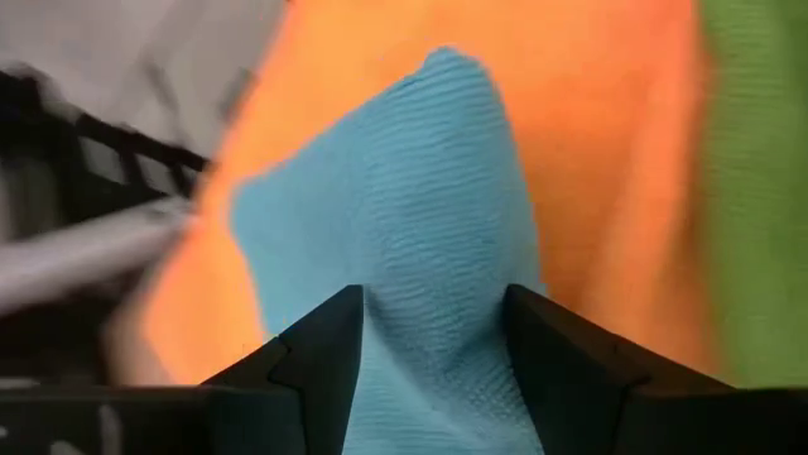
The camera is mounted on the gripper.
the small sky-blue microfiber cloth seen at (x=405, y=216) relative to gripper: left: 0.9 cm, up: 2.2 cm and forward: 0.3 cm
